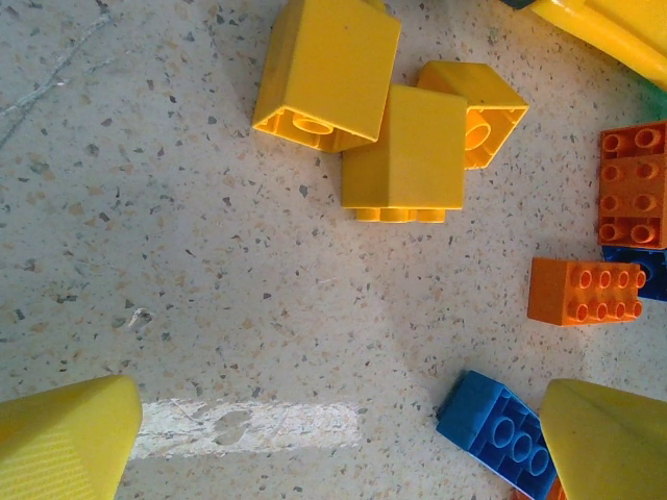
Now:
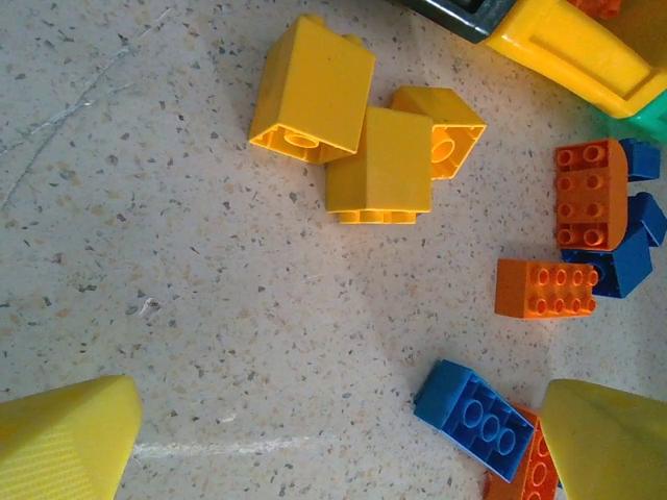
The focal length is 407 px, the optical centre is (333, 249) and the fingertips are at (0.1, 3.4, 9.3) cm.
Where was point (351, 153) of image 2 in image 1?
[371, 141]
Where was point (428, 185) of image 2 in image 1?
[460, 179]
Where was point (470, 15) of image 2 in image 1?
out of view
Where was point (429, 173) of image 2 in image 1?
[462, 164]
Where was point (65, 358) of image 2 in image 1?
[42, 378]
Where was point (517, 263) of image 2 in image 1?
[555, 263]
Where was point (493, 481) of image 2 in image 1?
[519, 497]
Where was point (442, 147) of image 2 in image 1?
[476, 132]
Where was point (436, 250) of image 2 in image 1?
[464, 249]
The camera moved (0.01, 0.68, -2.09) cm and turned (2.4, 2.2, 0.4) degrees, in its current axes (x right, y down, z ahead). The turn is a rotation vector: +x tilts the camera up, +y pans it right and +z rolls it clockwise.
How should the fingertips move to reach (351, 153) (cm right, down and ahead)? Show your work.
Same point in image 1: (371, 141)
Lens distortion: small
Corrected for the turn = (371, 141) rotated by (-2.4, -2.2, -0.4) degrees = (354, 159)
Disparity in y = 159 - 153 = 6 px, too small to triangulate
Depth ≈ 14.7 cm
Right of the camera = (x - centre x) · depth / focal length = (351 - 333) · 14.7 / 407 = 0.7 cm
Down from the camera = (y - centre y) · depth / focal length = (153 - 249) · 14.7 / 407 = -3.5 cm
Offset = (right, down, depth) - fingertips = (0.7, -3.5, 14.7) - (0.1, 3.4, 9.3) = (0.6, -6.9, 5.4) cm
Would the fingertips close on that exact spot? no
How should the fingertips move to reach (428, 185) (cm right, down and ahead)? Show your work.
Same point in image 1: (460, 179)
Lens distortion: small
Corrected for the turn = (460, 179) rotated by (-2.4, -2.2, -0.4) degrees = (442, 196)
Disparity in x = 442 - 428 = 14 px
Pixels from centre = 442 - 333 = 109 px
Depth = (focal length · move right - pixels from centre · move ahead) / disparity = (407 · 0.01 - 109 · (-2.09)) / 14 = (4.07 - (-227.81)) / 14 = 231.88 / 14 = 16.6 cm
Right of the camera = (x - centre x) · depth / focal length = (428 - 333) · 16.6 / 407 = 3.9 cm
Down from the camera = (y - centre y) · depth / focal length = (185 - 249) · 16.6 / 407 = -2.6 cm
Offset = (right, down, depth) - fingertips = (3.9, -2.6, 16.6) - (0.1, 3.4, 9.3) = (3.8, -6.0, 7.3) cm
Would the fingertips close on that exact spot? no
